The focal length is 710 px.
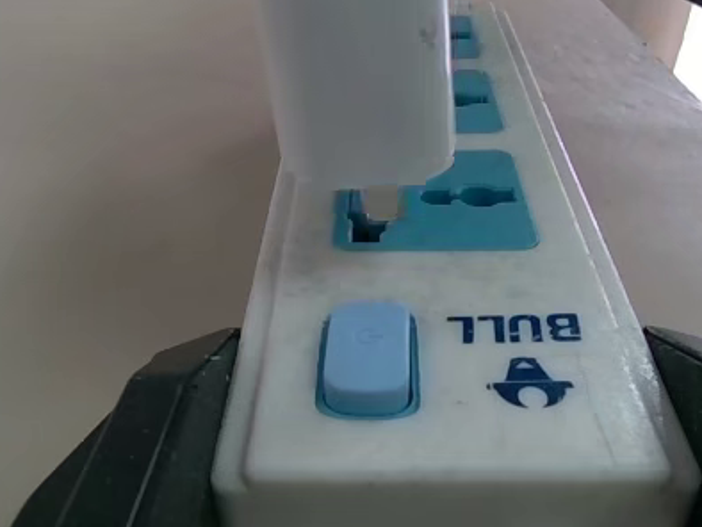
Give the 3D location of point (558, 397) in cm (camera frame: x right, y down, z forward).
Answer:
(2.6, 1.7, 8.5)

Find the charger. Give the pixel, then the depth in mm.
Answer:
(344, 25), 78 mm

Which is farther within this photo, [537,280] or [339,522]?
[537,280]

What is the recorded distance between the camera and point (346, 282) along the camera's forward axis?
0.105m

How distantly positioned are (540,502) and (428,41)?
2.11 inches

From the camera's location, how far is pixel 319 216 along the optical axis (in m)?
0.122

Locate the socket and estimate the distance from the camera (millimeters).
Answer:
(437, 210), 122 millimeters

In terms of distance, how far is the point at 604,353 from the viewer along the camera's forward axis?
0.091 m

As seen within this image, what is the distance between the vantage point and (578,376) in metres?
0.088

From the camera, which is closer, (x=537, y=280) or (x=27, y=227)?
(x=537, y=280)

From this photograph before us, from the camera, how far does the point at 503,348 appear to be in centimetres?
9.3

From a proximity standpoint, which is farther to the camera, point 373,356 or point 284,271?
point 284,271

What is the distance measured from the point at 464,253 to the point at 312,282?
0.080 feet

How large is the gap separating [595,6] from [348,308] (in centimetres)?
29.7

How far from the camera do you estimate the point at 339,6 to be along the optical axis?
7.6 cm

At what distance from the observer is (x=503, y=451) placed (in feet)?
0.259

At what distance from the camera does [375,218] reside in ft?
0.390

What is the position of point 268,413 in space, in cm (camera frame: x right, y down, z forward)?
(-1.0, 1.8, 8.4)

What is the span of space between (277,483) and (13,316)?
3.88 inches
